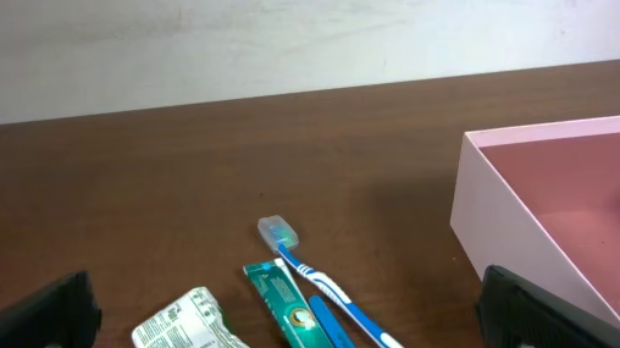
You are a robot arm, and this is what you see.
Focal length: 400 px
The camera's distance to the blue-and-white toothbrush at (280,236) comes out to 33 cm.
